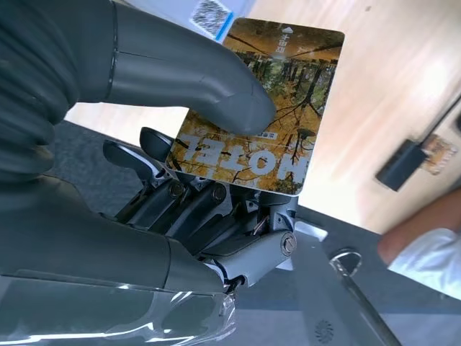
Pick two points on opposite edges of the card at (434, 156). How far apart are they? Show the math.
Physical size: about 4.9 cm
Edge pixels: (426, 170), (446, 140)
Size in the image = sqrt((446 - 426)^2 + (170 - 140)^2) = 36 px
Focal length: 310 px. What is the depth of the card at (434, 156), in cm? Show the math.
Depth = focal length * physical size / size in the image = 310 * 4.9 / 36 = 42.2 cm
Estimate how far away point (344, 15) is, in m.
0.281
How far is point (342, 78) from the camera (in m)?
0.316
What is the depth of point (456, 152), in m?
0.469
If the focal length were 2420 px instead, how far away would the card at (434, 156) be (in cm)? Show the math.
Depth = focal length * physical size / size in the image = 2420 * 4.9 / 36 = 329.4 cm
